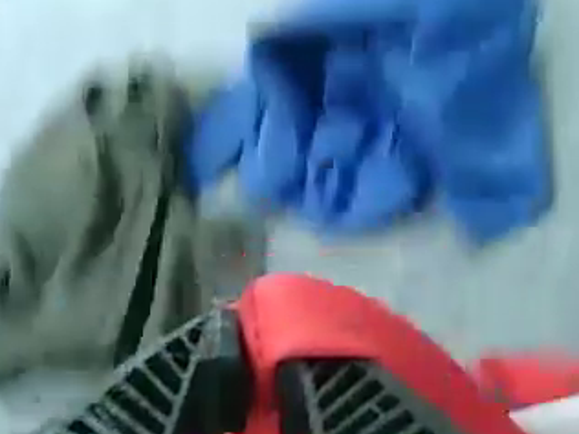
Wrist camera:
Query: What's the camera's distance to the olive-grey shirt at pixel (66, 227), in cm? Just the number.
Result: 42.2
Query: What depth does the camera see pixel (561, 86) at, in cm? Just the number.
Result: 41.6
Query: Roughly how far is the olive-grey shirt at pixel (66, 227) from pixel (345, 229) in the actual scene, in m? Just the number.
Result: 0.141
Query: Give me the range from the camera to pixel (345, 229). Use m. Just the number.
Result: 0.405
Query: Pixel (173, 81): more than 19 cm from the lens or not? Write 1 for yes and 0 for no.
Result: 1
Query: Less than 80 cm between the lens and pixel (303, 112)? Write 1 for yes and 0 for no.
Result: 1
